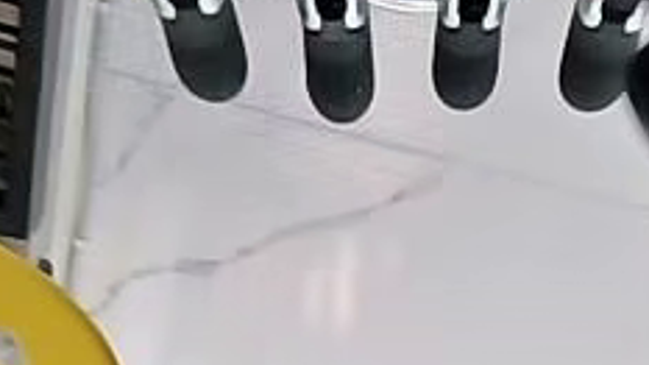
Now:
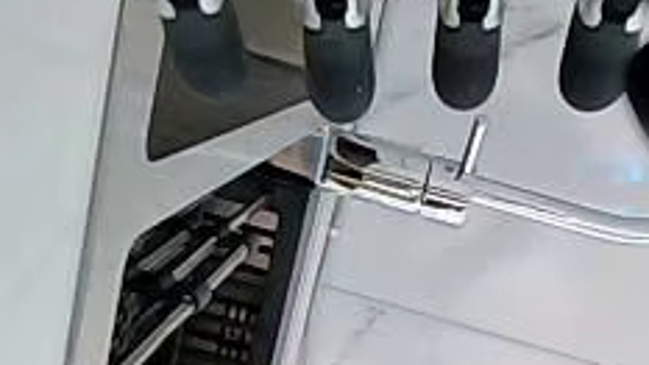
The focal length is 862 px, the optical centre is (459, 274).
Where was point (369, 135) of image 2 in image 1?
out of view
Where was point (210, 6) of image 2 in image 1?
on the gripper
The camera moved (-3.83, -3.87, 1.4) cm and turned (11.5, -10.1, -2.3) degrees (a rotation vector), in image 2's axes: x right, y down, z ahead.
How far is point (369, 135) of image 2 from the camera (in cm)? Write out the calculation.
Match in image 1: out of view, so can't triangulate
Depth by eye ≈ 70.2 cm
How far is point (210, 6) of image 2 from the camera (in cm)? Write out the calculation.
Match in image 1: it moves with the camera, so can't triangulate
Depth by eye ≈ 14.0 cm
